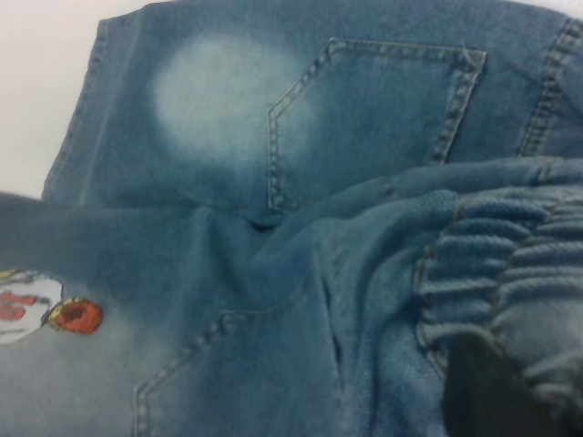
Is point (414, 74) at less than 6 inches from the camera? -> nope
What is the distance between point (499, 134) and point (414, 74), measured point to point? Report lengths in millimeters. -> around 65 millimeters
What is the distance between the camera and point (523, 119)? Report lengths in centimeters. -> around 30.3 centimeters
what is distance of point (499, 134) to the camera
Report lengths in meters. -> around 0.307 meters
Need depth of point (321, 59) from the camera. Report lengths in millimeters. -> around 379 millimeters
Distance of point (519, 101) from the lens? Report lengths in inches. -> around 12.0 inches
